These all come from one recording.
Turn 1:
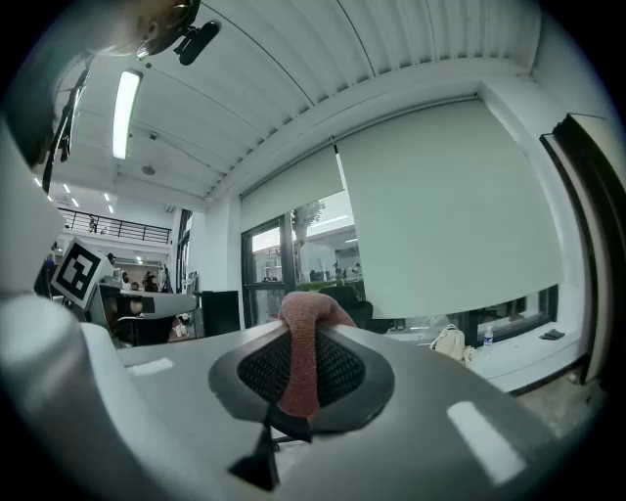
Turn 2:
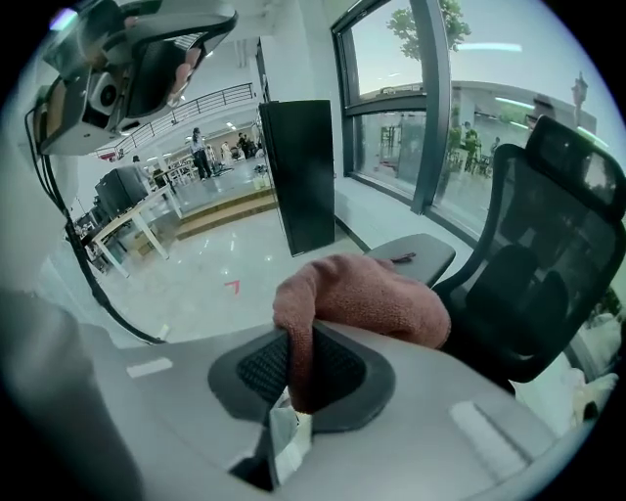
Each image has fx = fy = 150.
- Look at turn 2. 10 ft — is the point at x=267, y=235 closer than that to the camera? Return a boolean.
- true
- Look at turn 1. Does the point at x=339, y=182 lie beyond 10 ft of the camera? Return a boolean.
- false
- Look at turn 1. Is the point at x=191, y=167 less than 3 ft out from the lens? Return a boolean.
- false
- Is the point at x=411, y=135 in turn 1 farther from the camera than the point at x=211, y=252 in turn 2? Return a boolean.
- false
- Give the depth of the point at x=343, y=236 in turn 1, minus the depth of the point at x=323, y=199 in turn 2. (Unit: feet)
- 1.1 ft
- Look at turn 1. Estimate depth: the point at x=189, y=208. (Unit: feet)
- 8.4 ft
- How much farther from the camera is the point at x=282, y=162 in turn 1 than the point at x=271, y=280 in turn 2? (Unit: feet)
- 2.3 ft
